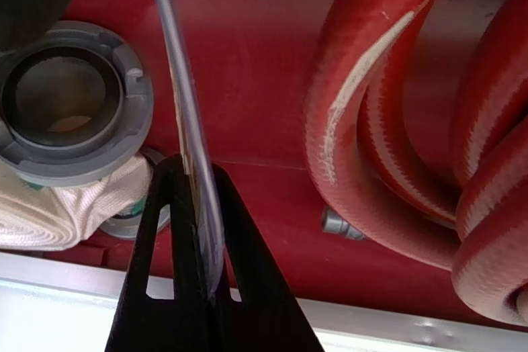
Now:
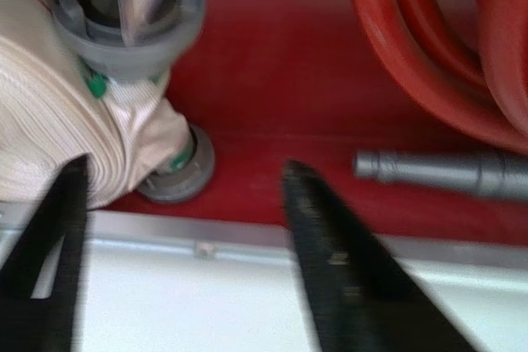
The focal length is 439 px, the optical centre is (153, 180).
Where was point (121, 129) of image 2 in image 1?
[68, 208]
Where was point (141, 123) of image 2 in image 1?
[89, 201]
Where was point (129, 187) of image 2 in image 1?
[85, 236]
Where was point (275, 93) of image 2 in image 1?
[245, 135]
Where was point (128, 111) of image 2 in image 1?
[74, 193]
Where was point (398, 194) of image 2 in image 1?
[368, 241]
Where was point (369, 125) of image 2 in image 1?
hidden
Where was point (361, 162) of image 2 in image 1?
[329, 221]
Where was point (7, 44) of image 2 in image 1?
out of view
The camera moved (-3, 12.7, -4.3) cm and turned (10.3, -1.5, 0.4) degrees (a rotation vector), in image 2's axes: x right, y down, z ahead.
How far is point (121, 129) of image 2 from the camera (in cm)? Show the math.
Match in image 1: (68, 208)
Lens distortion: small
With the camera's turn undone = (68, 208) rotated by (-10.3, 1.5, -0.4) degrees = (78, 289)
Shift in y = 289 − 129 = 160 px
Pixels from centre = 289 − 180 = 109 px
Depth = (focal length × move down − pixels from centre × move ahead) / shift = (439 × 12.7 − 109 × (-4.3)) / 160 = (5575.3 − (-468.7)) / 160 = 6044 / 160 = 37.8 cm
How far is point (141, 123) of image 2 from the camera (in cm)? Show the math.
Match in image 1: (89, 201)
Lens distortion: small
With the camera's turn undone = (89, 201) rotated by (-10.3, 1.5, -0.4) degrees = (100, 282)
Shift in y = 282 − 123 = 159 px
Pixels from centre = 282 − 180 = 102 px
Depth = (focal length × move down − pixels from centre × move ahead) / shift = (439 × 12.7 − 102 × (-4.3)) / 159 = (5575.3 − (-438.6)) / 159 = 6013.9 / 159 = 37.8 cm
